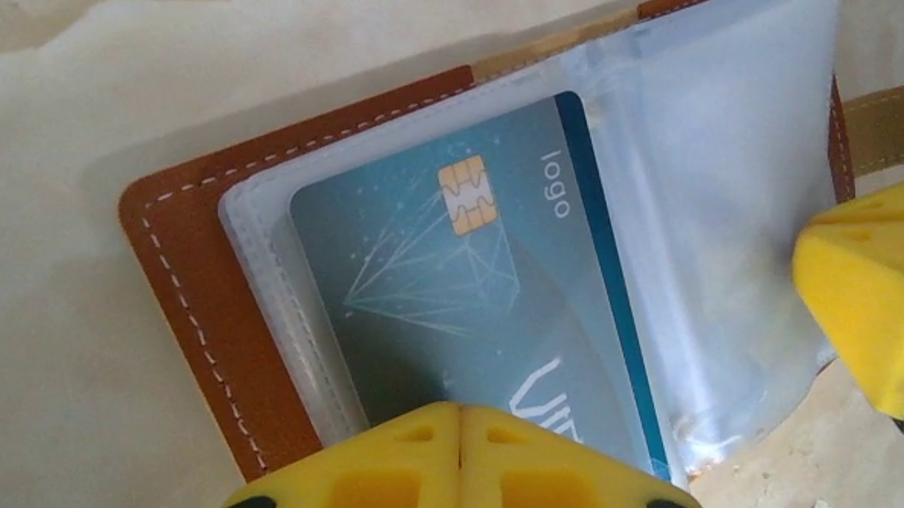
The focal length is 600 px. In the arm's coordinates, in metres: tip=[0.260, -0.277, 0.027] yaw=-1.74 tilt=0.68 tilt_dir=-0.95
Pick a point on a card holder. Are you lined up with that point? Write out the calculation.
Card holder: at (168, 211)
Going straight down, the gripper lands at: (420, 411)
Offset right in the picture ≈ -0.040 m
Offset up in the picture ≈ 0.035 m
Picture right, in the arm's axes = (cos(yaw), sin(yaw)) = (cos(-1.74), sin(-1.74)) = (-0.168, -0.986)
Picture up, in the arm's axes = (-sin(yaw), cos(yaw)) = (0.986, -0.168)
Move = offset right * picture right + offset up * picture up = -0.040 * (-0.168, -0.986) + 0.035 * (0.986, -0.168) = (0.041, 0.034) m
New position = tip + move = (0.260, -0.277) + (0.041, 0.034) = (0.301, -0.243) m
Distance to move = sqrt(0.041^2 + 0.034^2) = 0.053 m
Lined up (within 0.02 m)? 0.053 >= 0.02, so no
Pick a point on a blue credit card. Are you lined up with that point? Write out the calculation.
Blue credit card: at (462, 250)
Going straight down, the gripper lands at: (420, 411)
Offset right in the picture ≈ 0.000 m
Offset up in the picture ≈ 0.028 m
Picture right, in the arm's axes = (cos(yaw), sin(yaw)) = (cos(-1.74), sin(-1.74)) = (-0.168, -0.986)
Picture up, in the arm's axes = (-sin(yaw), cos(yaw)) = (0.986, -0.168)
Move = offset right * picture right + offset up * picture up = 0.000 * (-0.168, -0.986) + 0.028 * (0.986, -0.168) = (0.028, -0.005) m
New position = tip + move = (0.260, -0.277) + (0.028, -0.005) = (0.288, -0.282) m
Distance to move = sqrt(0.028^2 + (-0.005)^2) = 0.028 m
Lined up (within 0.02 m)? 0.028 >= 0.02, so no
